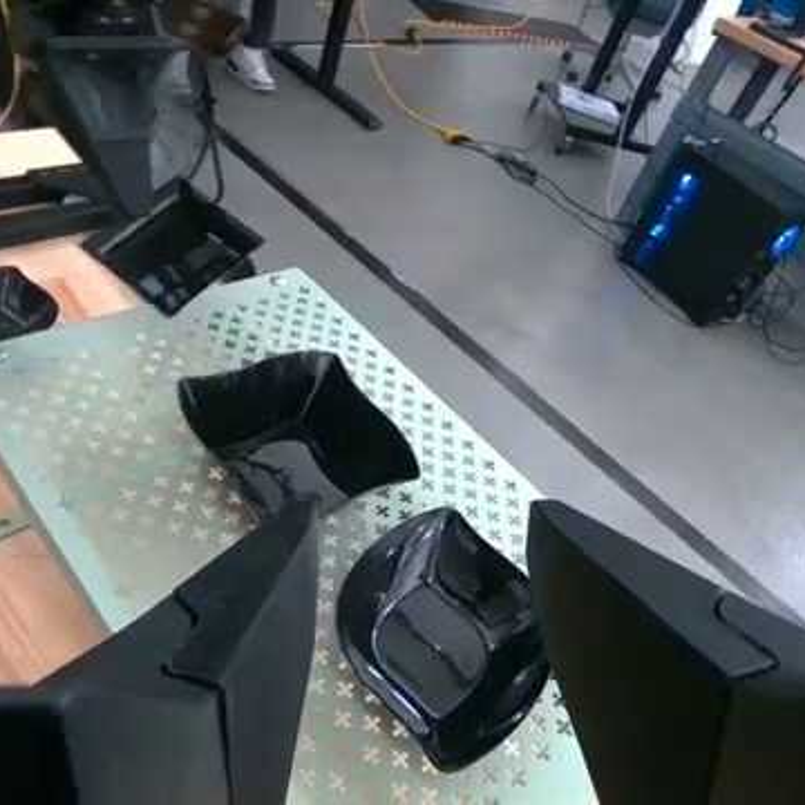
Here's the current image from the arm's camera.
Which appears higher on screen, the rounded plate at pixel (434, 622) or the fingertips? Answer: the fingertips
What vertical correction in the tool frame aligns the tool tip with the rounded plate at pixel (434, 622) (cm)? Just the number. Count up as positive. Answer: -13.4
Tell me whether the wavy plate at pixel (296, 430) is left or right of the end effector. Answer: left
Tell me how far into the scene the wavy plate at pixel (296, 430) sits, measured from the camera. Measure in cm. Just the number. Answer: 34.7
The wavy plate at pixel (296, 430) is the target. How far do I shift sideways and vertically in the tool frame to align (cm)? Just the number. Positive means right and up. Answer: -4.4, -7.9
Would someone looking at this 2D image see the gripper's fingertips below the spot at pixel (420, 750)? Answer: no
